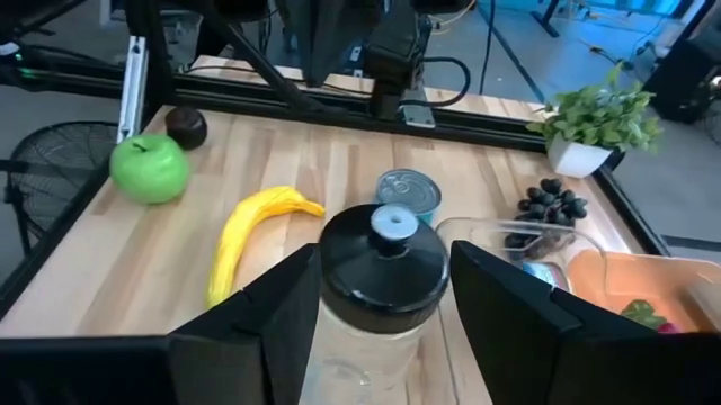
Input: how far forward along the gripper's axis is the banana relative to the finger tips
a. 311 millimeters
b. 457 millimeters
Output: a. 311 millimeters
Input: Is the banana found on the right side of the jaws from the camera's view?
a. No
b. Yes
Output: a. No
